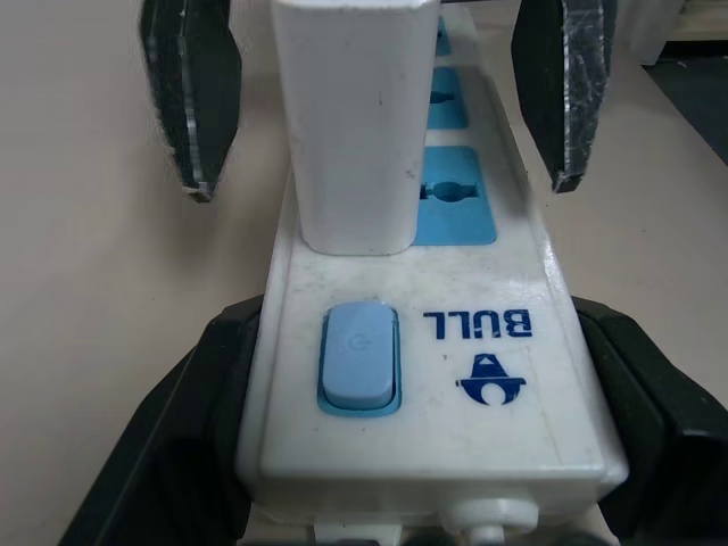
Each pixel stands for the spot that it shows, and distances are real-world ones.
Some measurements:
What's the spatial distance between the spot at pixel [635, 60] and the spot at pixel [519, 290]? Round it. Answer in a sentence.
I'd say 18 centimeters.
What's the spatial distance between the spot at pixel [418, 513] and the spot at pixel [380, 385]? Round it. Answer in a sentence.
I'd say 2 centimeters.
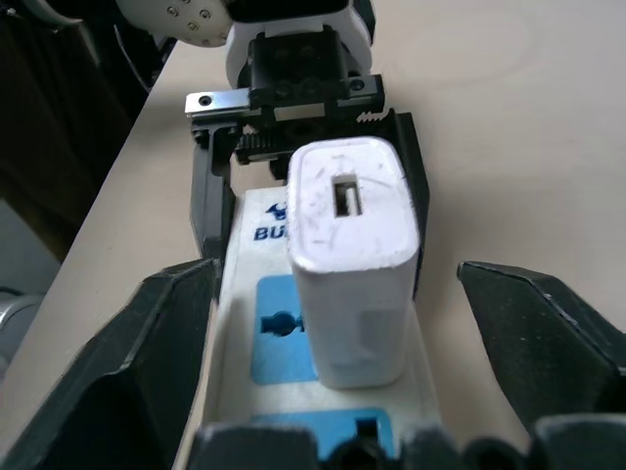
What's the spatial distance between the spot at pixel [204, 210] and the spot at pixel [245, 53]? Round it. Answer in a sentence.
I'd say 7 centimeters.
What's the spatial distance between the spot at pixel [387, 290] and the spot at pixel [507, 306]? Round it. Answer in a sentence.
I'd say 3 centimeters.
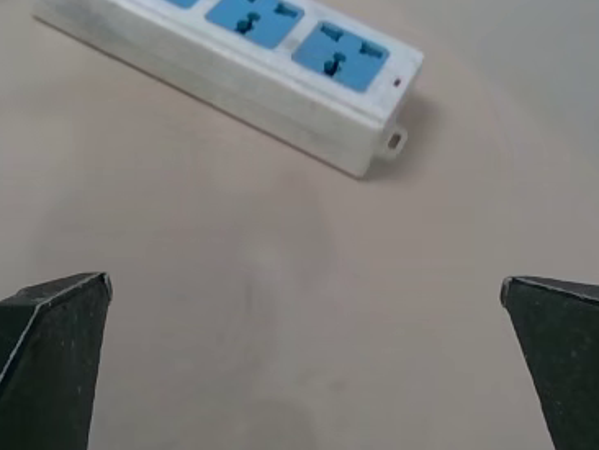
What's the spatial distance between the spot at pixel [287, 408] and the spot at pixel [41, 177]? Round it. Answer in a sentence.
I'd say 13 centimeters.
What's the spatial distance between the spot at pixel [259, 61] and the spot at pixel [61, 236]? Round it. Answer in a sentence.
I'd say 11 centimeters.
